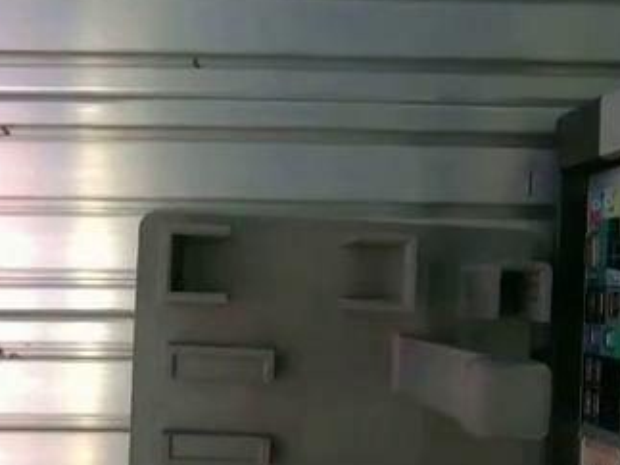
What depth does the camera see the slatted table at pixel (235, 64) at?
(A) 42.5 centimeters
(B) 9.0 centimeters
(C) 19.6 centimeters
A
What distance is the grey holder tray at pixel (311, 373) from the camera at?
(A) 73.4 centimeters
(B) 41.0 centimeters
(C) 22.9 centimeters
B
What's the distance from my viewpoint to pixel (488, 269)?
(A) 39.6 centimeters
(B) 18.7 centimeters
A
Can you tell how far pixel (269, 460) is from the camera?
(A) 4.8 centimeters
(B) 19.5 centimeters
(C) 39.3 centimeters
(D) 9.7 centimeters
C
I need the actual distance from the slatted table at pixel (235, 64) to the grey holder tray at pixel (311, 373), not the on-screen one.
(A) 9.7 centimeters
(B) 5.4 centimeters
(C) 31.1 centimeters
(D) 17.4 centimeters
D
